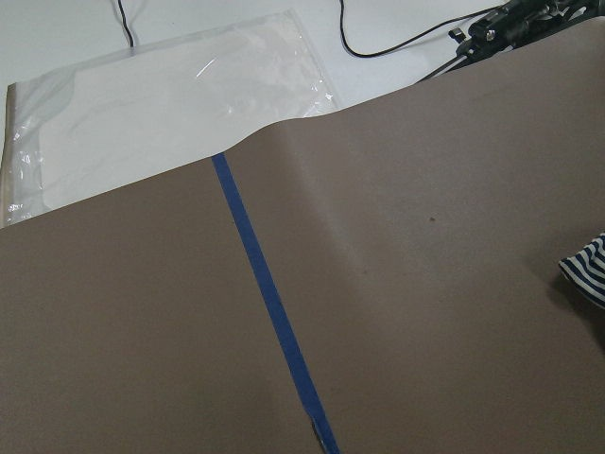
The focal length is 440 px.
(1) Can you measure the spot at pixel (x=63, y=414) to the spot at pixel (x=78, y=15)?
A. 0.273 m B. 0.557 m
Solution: B
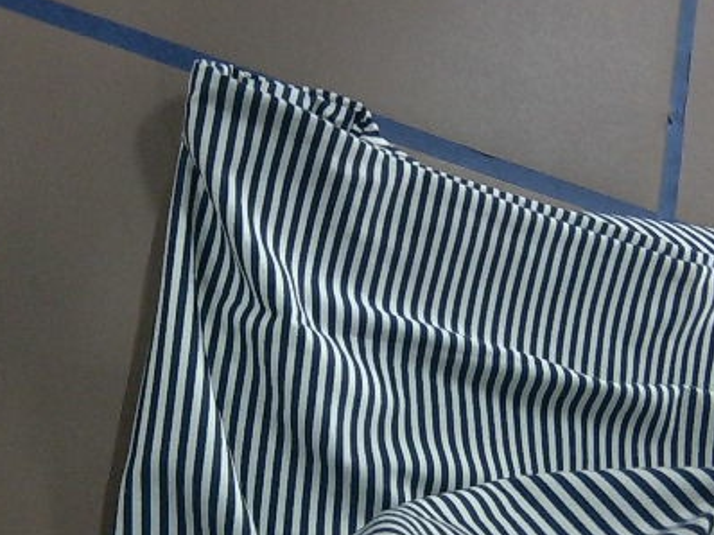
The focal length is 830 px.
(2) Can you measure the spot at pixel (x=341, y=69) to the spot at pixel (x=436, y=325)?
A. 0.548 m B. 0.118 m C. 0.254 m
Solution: B
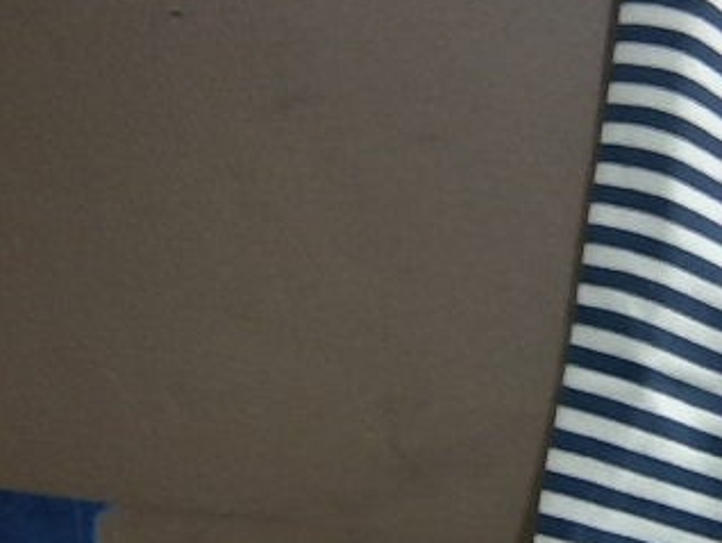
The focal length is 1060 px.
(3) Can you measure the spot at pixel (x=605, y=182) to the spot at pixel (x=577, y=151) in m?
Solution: 0.007 m.
